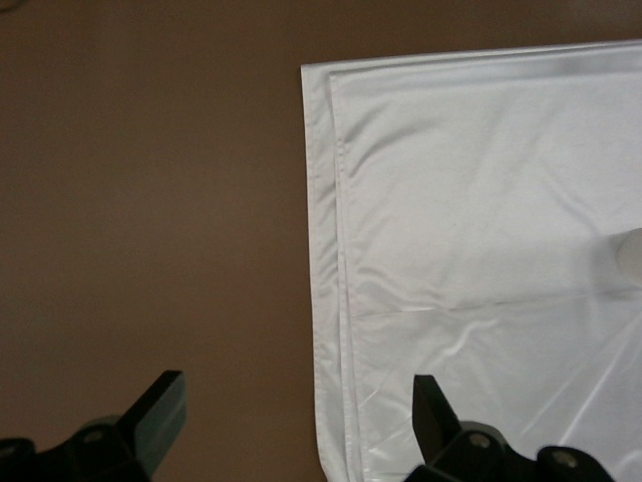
> the depth at the cloth at <482, 252>, in mm?
559 mm
> What depth does the camera see the point at <219, 109> at, in mm?
572 mm
> Estimate the camera's range to the point at <559, 320>. Measure in mm.
558 mm
> Nearer to camera: the point at <534, 128>, or the point at <436, 407>?
The point at <436, 407>
